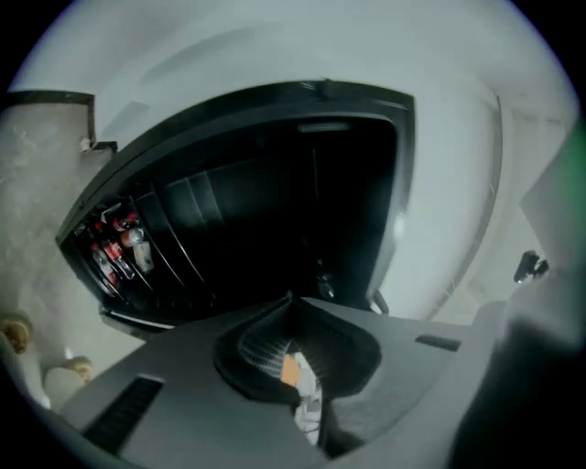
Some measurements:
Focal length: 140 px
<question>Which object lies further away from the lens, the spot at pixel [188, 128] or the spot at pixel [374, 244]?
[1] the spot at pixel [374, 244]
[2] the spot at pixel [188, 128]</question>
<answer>[1]</answer>
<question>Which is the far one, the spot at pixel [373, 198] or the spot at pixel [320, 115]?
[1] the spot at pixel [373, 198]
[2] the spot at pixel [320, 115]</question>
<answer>[1]</answer>
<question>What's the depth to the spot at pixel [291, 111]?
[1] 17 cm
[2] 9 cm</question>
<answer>[2]</answer>
